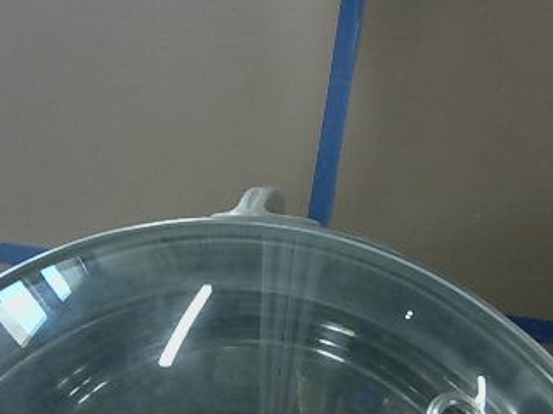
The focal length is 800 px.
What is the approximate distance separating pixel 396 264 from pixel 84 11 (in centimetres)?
24.1

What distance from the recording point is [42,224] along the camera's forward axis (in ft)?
1.213

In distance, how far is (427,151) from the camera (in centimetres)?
36.5

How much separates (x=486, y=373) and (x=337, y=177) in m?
0.161

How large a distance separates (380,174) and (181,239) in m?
0.154

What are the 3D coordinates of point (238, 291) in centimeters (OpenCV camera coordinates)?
(-1.2, 2.6, 24.6)

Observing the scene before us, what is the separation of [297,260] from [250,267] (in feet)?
0.051

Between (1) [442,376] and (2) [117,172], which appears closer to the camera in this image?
(1) [442,376]

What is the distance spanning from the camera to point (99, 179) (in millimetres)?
373

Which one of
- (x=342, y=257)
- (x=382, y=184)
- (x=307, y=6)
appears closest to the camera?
(x=342, y=257)

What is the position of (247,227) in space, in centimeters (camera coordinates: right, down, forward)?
(-0.8, 0.6, 22.8)

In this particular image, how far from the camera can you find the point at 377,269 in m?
0.225

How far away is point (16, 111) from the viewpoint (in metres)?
0.385

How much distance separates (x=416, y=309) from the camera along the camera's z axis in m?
0.226

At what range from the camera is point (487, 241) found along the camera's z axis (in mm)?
353

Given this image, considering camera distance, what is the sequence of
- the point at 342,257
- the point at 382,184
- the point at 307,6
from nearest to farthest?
the point at 342,257 < the point at 382,184 < the point at 307,6

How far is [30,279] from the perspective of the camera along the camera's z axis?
0.231m

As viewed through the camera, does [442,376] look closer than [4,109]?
Yes

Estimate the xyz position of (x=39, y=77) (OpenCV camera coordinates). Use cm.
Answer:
(-11.4, -6.2, 38.8)

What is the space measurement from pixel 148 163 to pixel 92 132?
1.23 inches

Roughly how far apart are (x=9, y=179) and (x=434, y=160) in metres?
0.197

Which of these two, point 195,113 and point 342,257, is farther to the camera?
point 195,113

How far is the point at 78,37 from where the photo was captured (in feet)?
1.285
